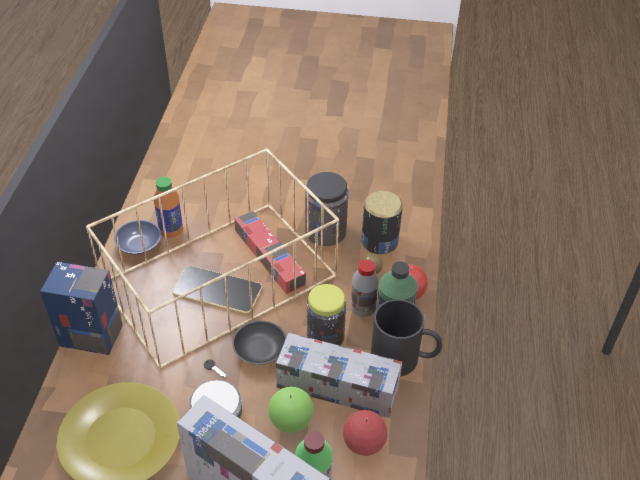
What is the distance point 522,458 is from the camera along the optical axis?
2275 millimetres

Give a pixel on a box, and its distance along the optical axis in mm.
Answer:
(82, 307), 1375 mm

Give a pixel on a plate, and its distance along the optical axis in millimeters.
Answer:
[118,433], 1351 millimeters

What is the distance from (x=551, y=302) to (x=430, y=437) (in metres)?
0.66

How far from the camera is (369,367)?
136.6cm

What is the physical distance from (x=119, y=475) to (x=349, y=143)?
2.992 feet

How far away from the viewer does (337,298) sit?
1414 millimetres

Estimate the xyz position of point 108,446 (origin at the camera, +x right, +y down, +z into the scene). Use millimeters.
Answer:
(-339, 331, 1334)

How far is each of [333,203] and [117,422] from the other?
554 millimetres

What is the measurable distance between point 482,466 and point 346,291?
0.94 meters

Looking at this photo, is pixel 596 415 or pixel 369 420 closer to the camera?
pixel 369 420

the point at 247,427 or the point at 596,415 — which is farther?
the point at 596,415

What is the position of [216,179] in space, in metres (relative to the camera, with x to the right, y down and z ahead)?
(-0.223, -0.130, 1.789)

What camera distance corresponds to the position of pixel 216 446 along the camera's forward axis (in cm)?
116.8

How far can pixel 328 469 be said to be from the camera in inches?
48.63

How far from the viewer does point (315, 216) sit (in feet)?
5.24

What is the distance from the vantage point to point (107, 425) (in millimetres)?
1361

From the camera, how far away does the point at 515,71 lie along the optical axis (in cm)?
355.9

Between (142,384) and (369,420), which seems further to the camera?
(142,384)
